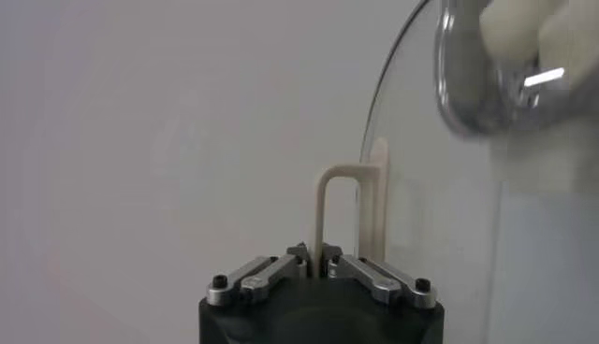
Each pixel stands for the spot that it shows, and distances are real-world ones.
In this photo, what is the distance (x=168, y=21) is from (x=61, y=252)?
47.4 cm

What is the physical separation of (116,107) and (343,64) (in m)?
0.431

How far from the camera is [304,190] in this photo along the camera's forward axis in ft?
1.801

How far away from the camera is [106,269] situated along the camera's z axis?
55.3 cm

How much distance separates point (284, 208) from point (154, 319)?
30.4 cm

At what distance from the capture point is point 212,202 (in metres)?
0.552

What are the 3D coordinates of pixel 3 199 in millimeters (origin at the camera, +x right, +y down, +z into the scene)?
(-557, 49, 571)

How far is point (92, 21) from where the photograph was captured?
22.89 inches

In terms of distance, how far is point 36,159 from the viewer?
0.573 metres

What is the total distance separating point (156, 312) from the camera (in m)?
0.543

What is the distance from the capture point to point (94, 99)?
57.6 centimetres

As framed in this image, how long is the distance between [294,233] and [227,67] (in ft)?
1.068

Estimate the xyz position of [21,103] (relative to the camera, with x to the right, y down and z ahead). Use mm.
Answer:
(-533, -134, 582)

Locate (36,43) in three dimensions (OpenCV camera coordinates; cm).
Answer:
(-51.1, -25.0, 58.8)

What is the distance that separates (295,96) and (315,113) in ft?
0.159

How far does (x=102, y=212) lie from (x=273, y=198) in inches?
12.51

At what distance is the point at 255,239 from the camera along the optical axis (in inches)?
21.49

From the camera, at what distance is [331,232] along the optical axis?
0.545 m
